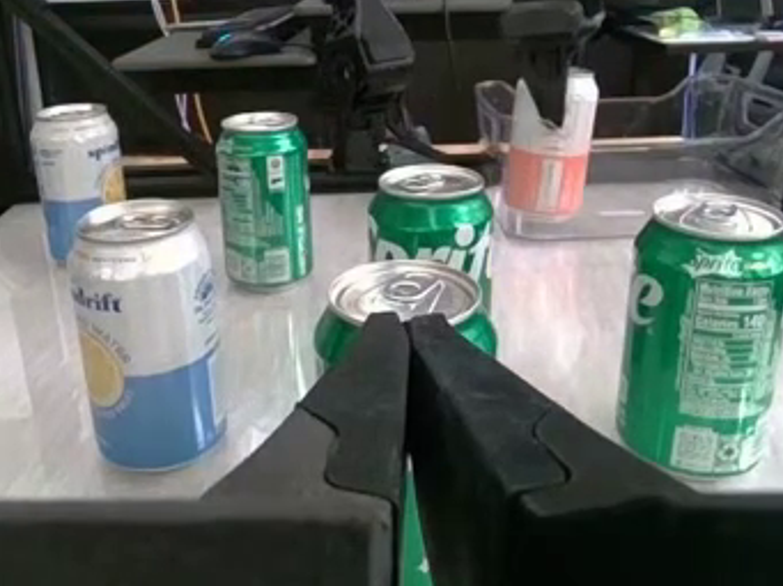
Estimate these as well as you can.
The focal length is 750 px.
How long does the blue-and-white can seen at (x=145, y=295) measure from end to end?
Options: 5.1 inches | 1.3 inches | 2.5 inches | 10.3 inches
5.1 inches
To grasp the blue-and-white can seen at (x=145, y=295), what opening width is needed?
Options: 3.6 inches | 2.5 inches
2.5 inches
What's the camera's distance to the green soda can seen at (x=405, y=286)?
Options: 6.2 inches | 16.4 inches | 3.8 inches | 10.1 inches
10.1 inches
